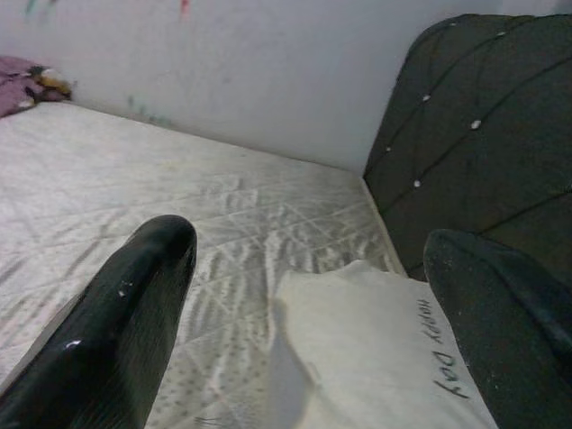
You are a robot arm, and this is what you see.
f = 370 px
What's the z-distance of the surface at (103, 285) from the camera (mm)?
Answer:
approx. 67 mm
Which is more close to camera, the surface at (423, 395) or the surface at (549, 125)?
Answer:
the surface at (423, 395)
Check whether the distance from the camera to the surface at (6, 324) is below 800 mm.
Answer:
yes
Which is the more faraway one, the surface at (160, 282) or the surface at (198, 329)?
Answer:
the surface at (198, 329)
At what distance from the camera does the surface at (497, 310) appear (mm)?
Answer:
approx. 72 mm
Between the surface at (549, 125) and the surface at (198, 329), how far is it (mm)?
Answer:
approx. 601 mm
